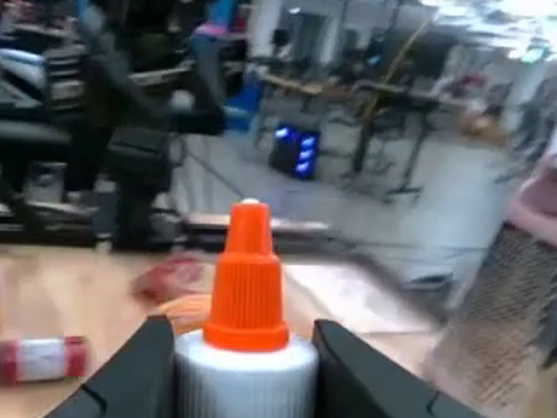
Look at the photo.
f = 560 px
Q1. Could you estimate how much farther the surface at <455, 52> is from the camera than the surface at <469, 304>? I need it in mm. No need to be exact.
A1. Approximately 4871 mm.

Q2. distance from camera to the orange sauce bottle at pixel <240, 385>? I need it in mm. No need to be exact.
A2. It's roughly 86 mm from the lens.

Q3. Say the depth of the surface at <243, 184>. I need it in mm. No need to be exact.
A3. About 4792 mm.

